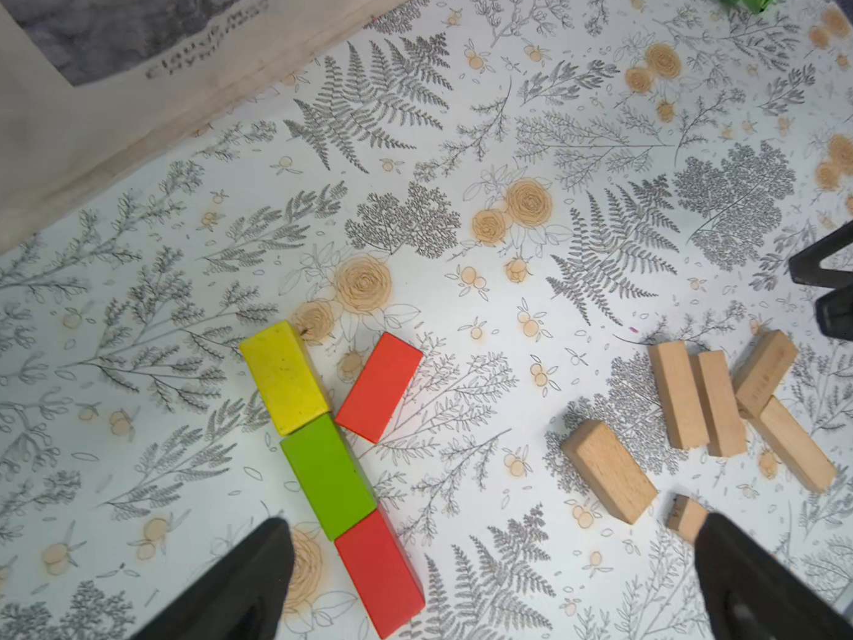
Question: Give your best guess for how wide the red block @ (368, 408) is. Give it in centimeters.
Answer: 2.9cm.

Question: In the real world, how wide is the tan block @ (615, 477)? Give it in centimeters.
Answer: 3.4cm.

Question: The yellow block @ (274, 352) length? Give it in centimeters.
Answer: 5.8cm.

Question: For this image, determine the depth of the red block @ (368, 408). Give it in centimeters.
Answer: 25.5cm.

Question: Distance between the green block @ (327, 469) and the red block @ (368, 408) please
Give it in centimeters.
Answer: 3.9cm.

